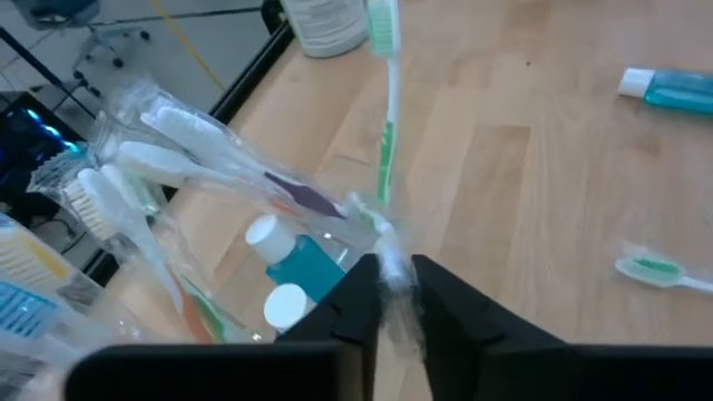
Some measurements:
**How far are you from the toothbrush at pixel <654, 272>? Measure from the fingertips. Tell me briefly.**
From the fingertips, the distance to the toothbrush at pixel <654, 272> comes to 0.21 metres.

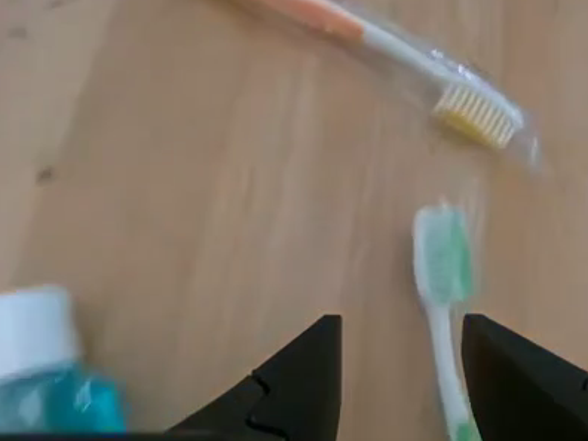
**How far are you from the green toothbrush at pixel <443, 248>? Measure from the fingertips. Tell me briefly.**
From the fingertips, the distance to the green toothbrush at pixel <443, 248> comes to 0.06 metres.

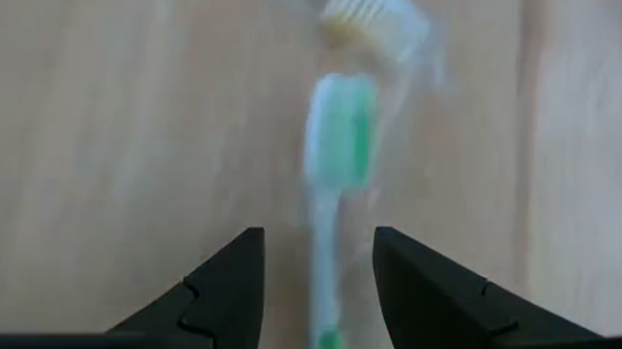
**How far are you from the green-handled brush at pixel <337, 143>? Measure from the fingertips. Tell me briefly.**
From the fingertips, the distance to the green-handled brush at pixel <337, 143> comes to 0.03 metres.

